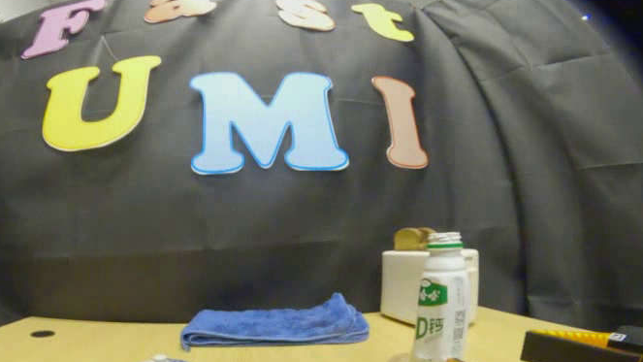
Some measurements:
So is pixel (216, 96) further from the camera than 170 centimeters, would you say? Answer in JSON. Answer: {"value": false}
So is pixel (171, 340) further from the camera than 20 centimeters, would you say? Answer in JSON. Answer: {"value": true}
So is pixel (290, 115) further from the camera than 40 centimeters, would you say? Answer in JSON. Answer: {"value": true}
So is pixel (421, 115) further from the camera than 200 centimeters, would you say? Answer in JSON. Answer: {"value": false}
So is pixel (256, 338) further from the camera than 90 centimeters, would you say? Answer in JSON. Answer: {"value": false}
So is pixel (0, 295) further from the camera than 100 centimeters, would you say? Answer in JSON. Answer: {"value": false}
